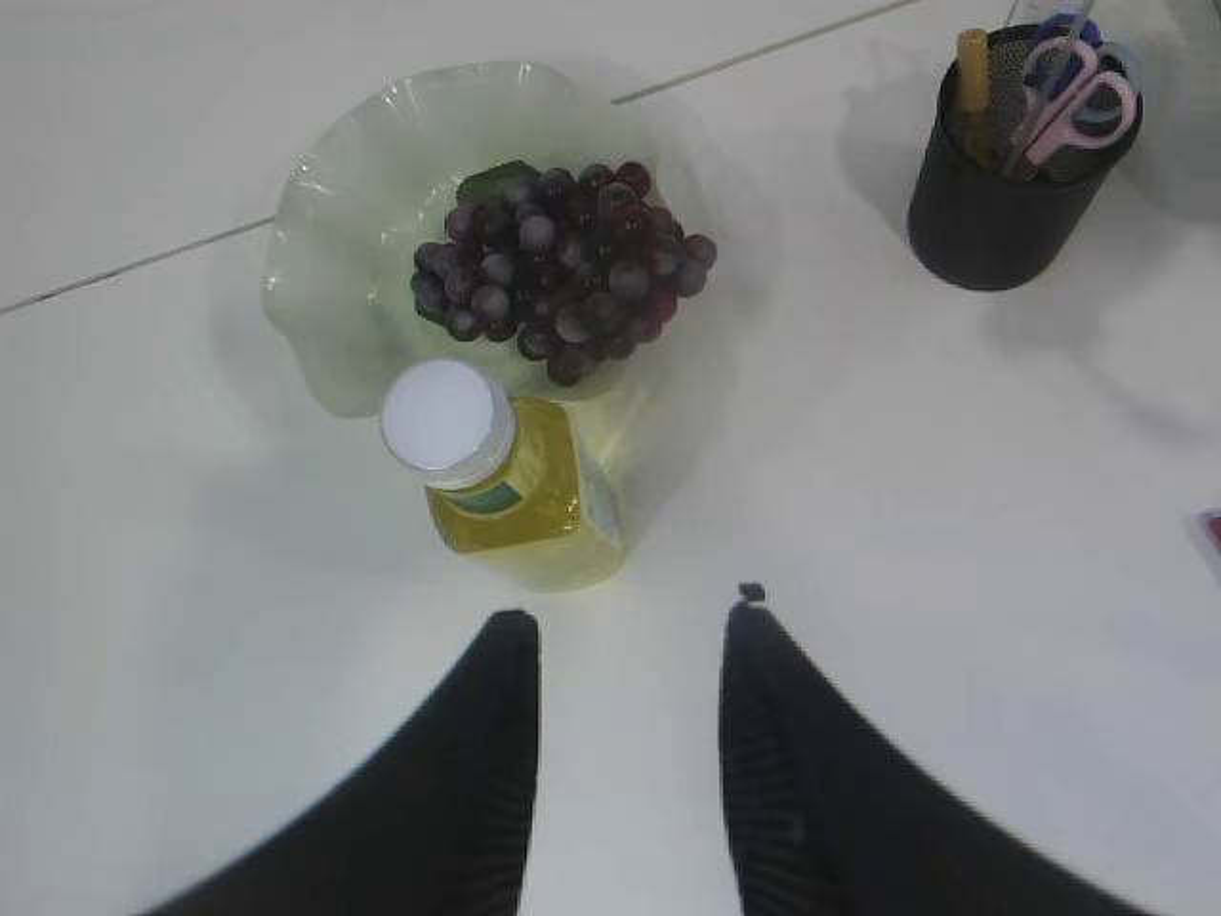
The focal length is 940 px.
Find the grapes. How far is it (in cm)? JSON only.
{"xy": [552, 277], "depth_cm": 46.4}
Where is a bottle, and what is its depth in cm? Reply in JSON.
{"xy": [498, 470], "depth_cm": 31.6}
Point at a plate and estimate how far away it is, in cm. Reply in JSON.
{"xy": [315, 212], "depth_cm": 52.4}
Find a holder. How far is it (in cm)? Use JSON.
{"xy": [1012, 174], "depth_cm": 43.7}
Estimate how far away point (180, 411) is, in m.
0.55
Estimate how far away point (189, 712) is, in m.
0.49
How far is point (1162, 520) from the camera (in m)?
0.44
